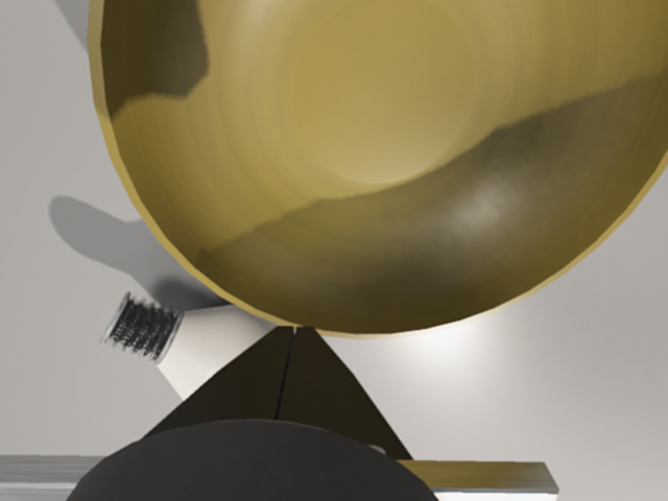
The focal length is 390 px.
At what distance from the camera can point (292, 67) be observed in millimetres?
139

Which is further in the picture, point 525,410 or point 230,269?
point 525,410

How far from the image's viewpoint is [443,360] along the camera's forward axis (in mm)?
248

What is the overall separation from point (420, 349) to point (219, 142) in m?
0.168

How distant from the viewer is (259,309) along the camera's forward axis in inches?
5.91

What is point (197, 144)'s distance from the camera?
0.138 meters

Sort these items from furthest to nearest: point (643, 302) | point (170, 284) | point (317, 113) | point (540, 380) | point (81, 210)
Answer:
1. point (540, 380)
2. point (643, 302)
3. point (170, 284)
4. point (81, 210)
5. point (317, 113)

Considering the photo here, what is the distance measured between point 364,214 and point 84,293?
14.7 centimetres

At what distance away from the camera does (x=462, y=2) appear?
0.130m

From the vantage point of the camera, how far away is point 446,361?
0.816 feet

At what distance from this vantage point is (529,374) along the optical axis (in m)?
0.262

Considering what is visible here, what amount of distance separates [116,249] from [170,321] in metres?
0.045

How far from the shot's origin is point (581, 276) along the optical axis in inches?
8.38

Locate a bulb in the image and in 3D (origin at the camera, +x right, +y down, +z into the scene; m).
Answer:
(184,338), at (-0.065, 0.038, 0.170)

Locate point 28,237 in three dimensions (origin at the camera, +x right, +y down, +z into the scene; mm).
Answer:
(-137, -6, 177)

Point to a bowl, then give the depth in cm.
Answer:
(381, 146), 15.8 cm

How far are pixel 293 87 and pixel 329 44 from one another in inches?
0.75

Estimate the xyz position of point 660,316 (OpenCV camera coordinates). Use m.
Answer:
(0.197, 0.040, 0.237)
